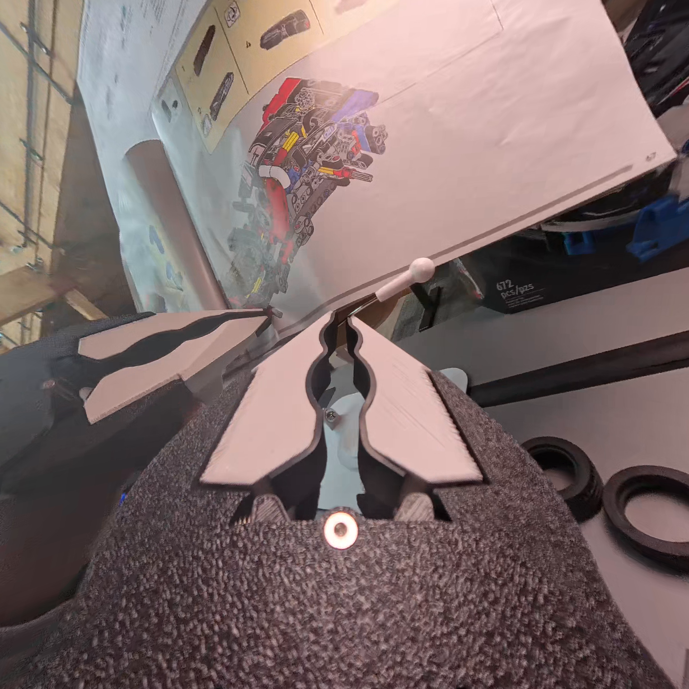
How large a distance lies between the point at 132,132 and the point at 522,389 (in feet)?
1.396

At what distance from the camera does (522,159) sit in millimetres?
123

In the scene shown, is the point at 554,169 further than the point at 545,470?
No

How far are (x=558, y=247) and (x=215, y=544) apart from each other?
0.327 meters

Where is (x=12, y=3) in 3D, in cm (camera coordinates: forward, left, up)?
(229.1, 262.9, 270.6)

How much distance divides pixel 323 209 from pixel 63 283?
6488 mm

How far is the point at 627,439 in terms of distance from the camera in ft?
0.573

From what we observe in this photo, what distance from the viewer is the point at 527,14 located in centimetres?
12.0

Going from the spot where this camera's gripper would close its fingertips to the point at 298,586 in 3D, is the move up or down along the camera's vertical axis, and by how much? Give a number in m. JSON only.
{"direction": "down", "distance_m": 0.052}

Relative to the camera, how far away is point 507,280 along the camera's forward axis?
0.309 meters

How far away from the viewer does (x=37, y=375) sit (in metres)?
0.143

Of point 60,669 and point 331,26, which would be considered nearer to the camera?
point 60,669

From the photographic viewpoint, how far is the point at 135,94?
25.1cm

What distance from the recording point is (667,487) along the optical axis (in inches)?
5.67

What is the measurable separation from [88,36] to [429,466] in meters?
0.514

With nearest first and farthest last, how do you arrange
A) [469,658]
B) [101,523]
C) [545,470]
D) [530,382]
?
[469,658] → [101,523] → [545,470] → [530,382]

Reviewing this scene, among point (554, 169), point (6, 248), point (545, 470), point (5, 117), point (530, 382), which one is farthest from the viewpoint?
point (6, 248)

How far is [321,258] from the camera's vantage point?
0.154m

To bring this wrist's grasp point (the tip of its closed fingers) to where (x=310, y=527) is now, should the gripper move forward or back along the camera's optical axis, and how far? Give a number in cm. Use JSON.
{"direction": "back", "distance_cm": 10.0}

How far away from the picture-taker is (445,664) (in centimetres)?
3.8

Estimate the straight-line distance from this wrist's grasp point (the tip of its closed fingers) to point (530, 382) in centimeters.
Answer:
19.4

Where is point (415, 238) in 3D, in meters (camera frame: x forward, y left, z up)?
(0.137, -0.034, 0.050)

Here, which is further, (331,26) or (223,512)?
(331,26)

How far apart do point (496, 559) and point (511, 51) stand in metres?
0.182

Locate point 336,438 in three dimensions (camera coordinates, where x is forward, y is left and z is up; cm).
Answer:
(37.7, 1.0, -12.3)

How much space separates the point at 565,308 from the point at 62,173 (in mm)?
4781

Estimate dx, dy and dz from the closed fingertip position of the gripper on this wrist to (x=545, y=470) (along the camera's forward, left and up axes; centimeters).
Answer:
(3.7, -13.2, -9.7)
